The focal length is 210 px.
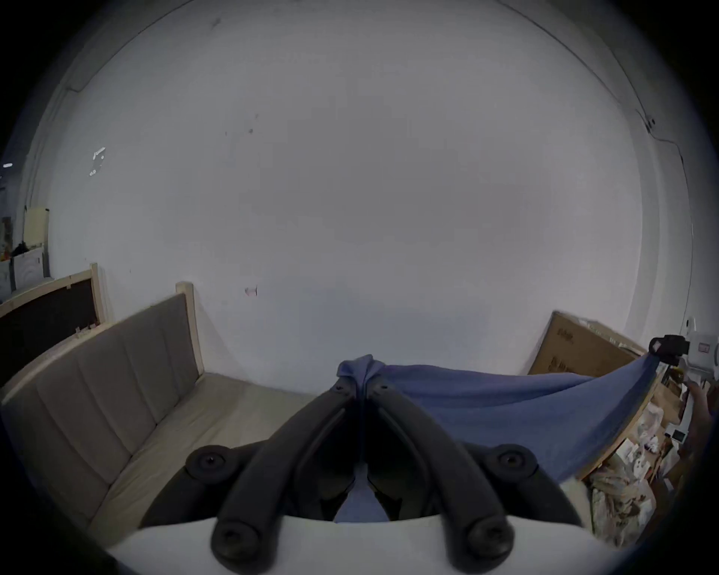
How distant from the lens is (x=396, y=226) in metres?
0.609

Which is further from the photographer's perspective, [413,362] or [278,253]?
[413,362]

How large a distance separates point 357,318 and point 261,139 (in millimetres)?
673

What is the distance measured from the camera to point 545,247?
61.8 cm

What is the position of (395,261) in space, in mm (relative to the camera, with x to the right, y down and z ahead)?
(108, -83, 634)

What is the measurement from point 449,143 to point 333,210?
17.22 inches

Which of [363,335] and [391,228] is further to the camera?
[363,335]

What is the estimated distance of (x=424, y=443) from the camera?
2.10 inches

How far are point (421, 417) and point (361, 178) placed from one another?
0.627 meters

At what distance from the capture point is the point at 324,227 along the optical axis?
0.607 meters

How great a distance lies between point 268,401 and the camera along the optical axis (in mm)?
663

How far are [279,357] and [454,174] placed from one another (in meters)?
0.862

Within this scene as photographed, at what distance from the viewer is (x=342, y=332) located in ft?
2.267

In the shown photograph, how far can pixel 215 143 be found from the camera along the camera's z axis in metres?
0.520

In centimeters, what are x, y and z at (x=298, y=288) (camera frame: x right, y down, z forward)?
(-19.2, -0.2, 65.2)

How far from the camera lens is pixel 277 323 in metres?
0.683

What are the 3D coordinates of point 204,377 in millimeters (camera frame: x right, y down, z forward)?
(-638, 368, 676)

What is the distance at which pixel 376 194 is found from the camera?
0.585 meters

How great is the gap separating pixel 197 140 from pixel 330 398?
0.941 meters

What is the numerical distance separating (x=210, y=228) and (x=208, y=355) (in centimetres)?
50.9

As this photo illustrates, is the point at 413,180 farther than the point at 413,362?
No
